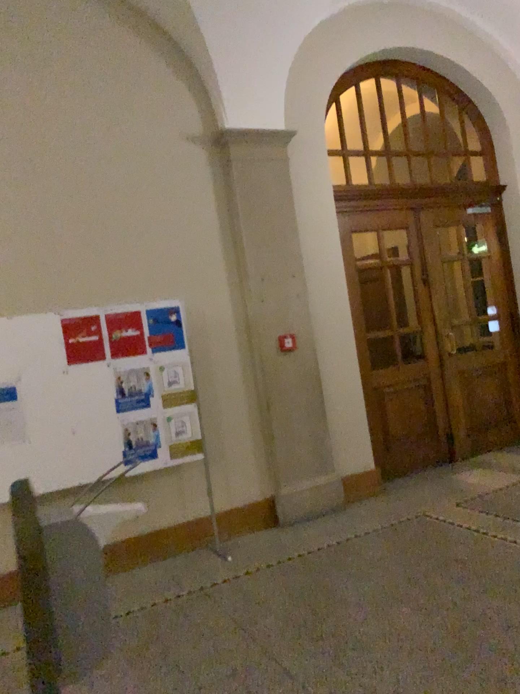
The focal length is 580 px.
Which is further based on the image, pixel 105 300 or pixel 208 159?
pixel 208 159

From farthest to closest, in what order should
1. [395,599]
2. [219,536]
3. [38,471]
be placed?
1. [219,536]
2. [38,471]
3. [395,599]

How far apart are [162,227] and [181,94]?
1165 millimetres

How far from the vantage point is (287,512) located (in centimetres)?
478

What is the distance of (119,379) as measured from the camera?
13.6ft

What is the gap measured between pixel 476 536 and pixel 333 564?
98cm

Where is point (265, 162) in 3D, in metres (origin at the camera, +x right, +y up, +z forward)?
(0.06, 1.52, 4.99)

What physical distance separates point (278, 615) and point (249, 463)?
5.73 feet

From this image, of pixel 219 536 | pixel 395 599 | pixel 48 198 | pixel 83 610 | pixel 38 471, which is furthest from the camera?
pixel 219 536

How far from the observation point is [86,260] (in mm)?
4379

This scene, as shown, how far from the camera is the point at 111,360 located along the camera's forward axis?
163 inches

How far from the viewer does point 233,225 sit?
4887 millimetres

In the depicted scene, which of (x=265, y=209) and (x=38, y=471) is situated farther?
(x=265, y=209)

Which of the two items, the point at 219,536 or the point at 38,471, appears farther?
the point at 219,536

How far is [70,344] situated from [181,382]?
834 mm

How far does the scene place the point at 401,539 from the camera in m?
4.02

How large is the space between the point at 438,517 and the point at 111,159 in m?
3.69

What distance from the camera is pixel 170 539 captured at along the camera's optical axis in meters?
4.43

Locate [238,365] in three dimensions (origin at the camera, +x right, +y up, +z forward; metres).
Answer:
(-0.17, -0.22, 4.84)

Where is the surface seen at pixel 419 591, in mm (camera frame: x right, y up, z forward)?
(891, -1391, 3211)

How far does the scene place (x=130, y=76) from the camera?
4625 millimetres

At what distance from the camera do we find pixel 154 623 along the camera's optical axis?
10.8ft

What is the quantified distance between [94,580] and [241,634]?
243 cm
